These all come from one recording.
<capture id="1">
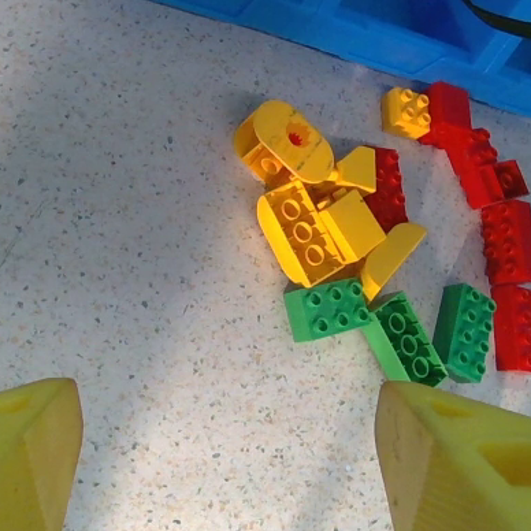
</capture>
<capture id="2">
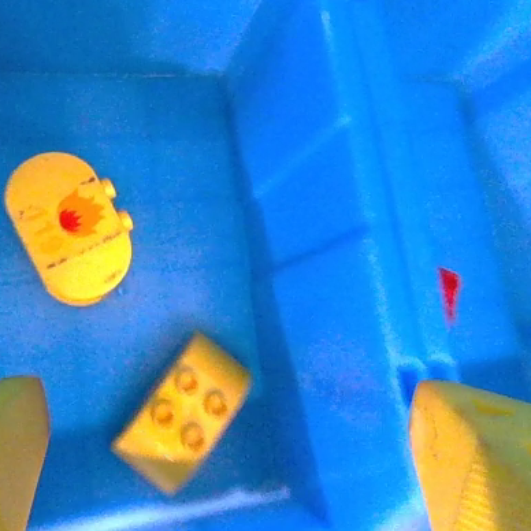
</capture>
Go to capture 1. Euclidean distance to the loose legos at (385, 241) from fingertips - 0.28 metres.
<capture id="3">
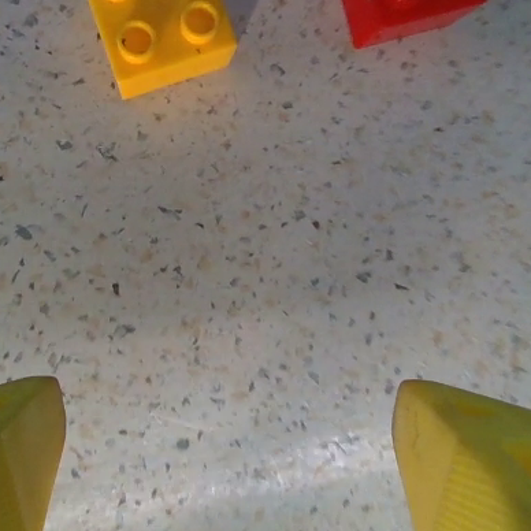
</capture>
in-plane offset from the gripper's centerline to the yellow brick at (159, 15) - 0.02 metres to the left / 0.06 metres up.
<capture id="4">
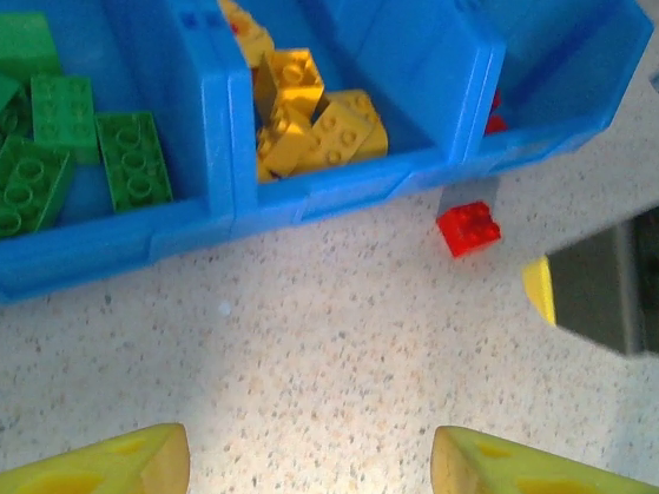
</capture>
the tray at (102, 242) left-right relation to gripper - Left.
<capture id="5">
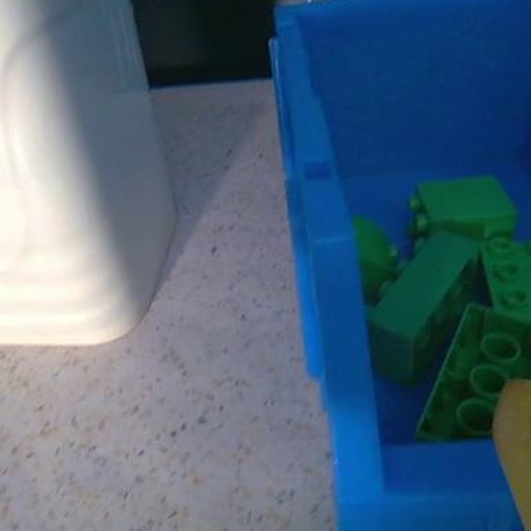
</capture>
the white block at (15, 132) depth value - 0.20 metres.
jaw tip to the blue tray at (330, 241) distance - 0.05 metres.
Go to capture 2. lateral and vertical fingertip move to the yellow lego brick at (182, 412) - 0.02 metres to the left / 0.10 metres down.
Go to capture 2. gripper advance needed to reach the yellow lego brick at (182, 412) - 0.09 metres.
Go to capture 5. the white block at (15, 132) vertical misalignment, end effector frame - 0.01 metres up.
